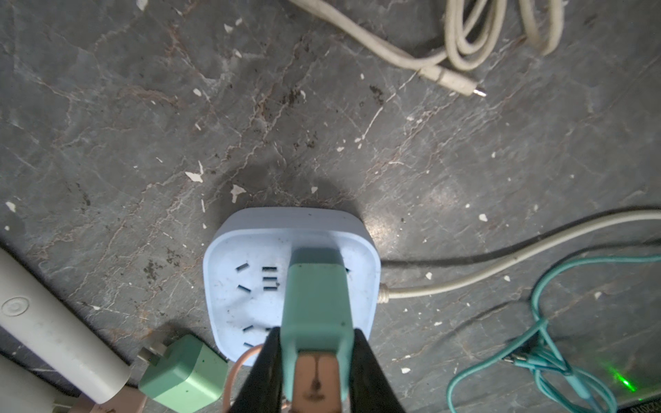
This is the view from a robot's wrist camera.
Q1. what is distance between the point at (175, 16) and the blue power strip at (222, 278)
A1. roughly 118 millimeters

Q2. So how far away from us is the blue power strip at (222, 278) in this picture?
A2. roughly 123 millimeters

Q3. Can you tell how far the point at (523, 229) is from the camera?
A3. roughly 154 millimeters

